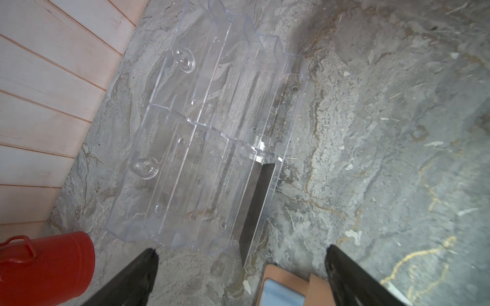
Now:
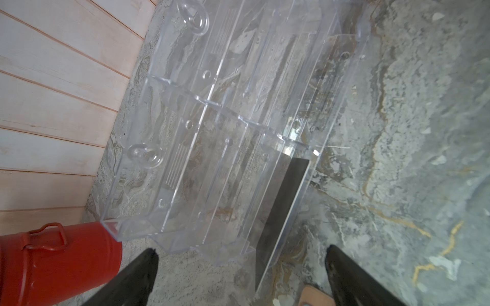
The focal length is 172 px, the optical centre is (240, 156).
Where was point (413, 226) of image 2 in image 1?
[335, 211]
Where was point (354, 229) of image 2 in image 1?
[300, 218]
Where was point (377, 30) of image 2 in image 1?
[312, 77]
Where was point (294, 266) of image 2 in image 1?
[259, 251]
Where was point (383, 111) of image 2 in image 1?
[317, 133]
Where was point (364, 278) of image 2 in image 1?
on the gripper
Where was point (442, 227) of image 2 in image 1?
[351, 210]
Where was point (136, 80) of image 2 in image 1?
[114, 93]
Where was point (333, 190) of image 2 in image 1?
[286, 190]
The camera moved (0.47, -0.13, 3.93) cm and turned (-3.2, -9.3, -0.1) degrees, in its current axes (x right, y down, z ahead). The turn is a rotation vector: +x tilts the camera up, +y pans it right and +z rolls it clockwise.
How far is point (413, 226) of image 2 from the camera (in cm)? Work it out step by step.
Same point in image 1: (335, 211)
Lens distortion: small, but non-square pixels can throw off triangulation
Depth ≈ 11.3 cm
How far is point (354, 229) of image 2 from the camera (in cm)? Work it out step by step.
Same point in image 1: (300, 218)
Lens distortion: small
Without the rotation = (300, 218) rotated by (3.2, 9.3, 0.1) degrees = (332, 212)
Shift in x = 332 − 354 = -22 px
Pixels from centre = 332 − 240 = 92 px
Depth = (focal length × move right − pixels from centre × move ahead) / shift = (172 × 0.47 − 92 × 3.93) / (-22) = (80.84 − 361.56) / (-22) = -280.72 / (-22) = 12.8 cm
